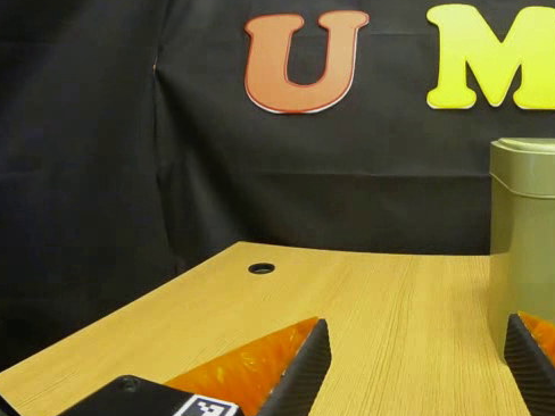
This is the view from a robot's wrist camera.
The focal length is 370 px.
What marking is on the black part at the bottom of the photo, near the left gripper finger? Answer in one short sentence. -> It has a black-and-white square-patterned marker.
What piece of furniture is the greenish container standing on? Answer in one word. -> Table
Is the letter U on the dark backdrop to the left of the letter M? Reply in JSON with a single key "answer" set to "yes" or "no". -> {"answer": "yes"}
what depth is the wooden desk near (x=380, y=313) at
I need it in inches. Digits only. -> 19.3
